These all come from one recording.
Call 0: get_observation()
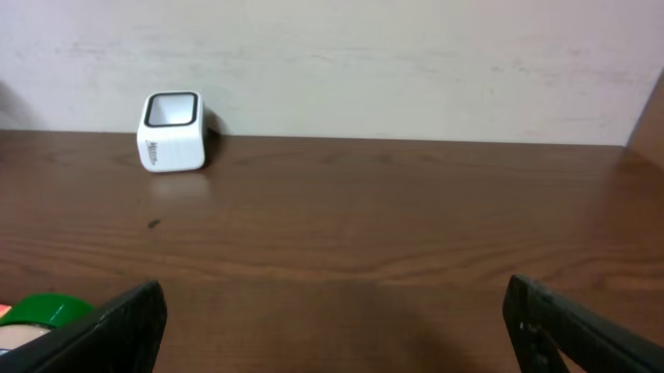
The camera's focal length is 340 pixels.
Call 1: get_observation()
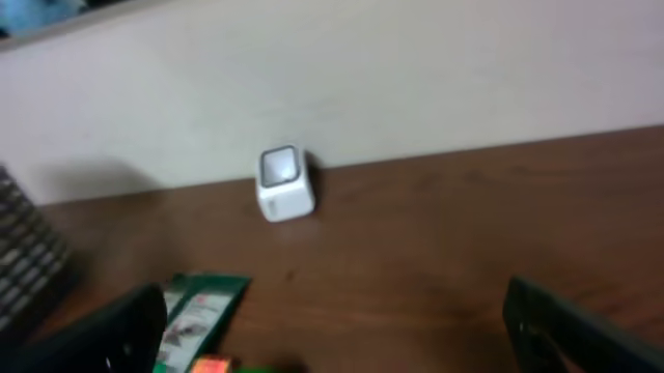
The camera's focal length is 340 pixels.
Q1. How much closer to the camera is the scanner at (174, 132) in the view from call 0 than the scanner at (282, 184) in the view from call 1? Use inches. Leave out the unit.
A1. 4.2

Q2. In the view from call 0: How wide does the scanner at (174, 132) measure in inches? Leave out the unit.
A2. 3.4

